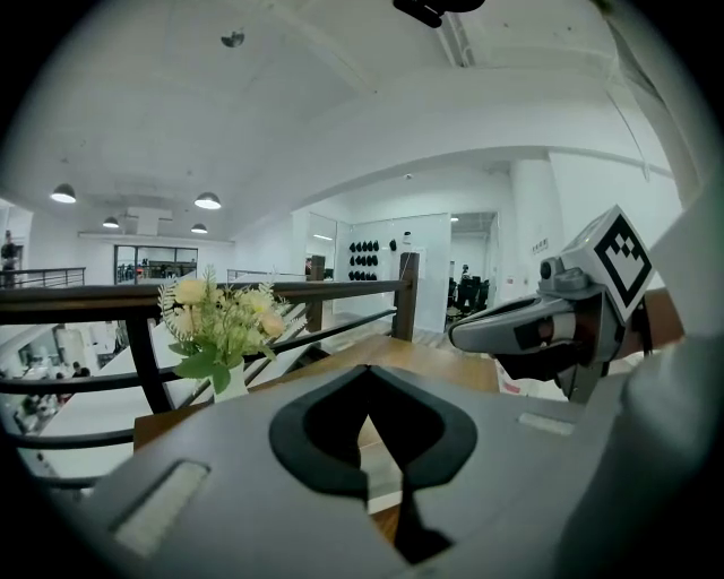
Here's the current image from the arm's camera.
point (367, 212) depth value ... 3.85 meters
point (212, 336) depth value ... 0.14 meters
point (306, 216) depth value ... 3.07 meters
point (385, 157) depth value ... 1.49 meters
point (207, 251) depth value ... 4.25 meters
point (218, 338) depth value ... 0.15 meters
